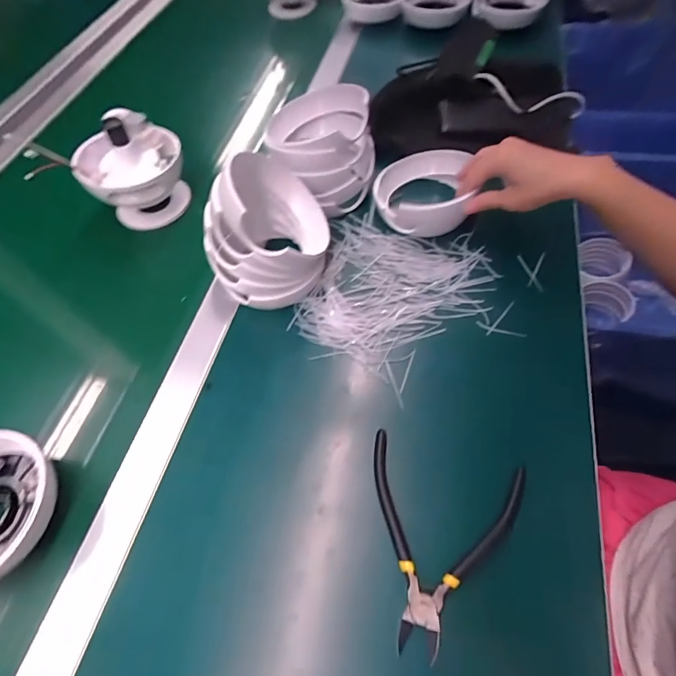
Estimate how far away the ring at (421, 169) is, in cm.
47.7
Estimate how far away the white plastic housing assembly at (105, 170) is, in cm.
50.1
